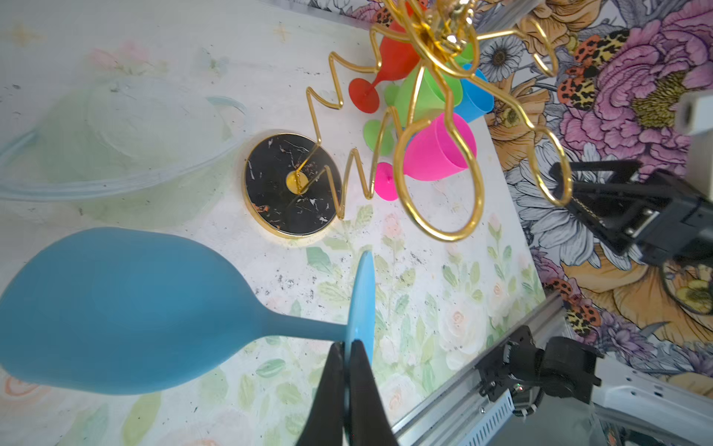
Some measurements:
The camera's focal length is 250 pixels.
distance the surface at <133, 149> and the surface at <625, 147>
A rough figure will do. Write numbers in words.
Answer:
Nine hundred thirty-six millimetres.
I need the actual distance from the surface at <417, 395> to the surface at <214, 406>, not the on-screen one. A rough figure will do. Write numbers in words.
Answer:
Three hundred ten millimetres.
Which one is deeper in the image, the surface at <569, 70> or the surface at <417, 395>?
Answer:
The surface at <569, 70>.
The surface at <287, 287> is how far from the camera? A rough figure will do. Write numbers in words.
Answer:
Three hundred fifty-nine millimetres.
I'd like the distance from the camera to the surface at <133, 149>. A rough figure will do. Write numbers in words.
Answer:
Three hundred nine millimetres.
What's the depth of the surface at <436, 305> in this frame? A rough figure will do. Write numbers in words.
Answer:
Four hundred eighty-five millimetres.
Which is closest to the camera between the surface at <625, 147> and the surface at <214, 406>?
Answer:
The surface at <214, 406>.
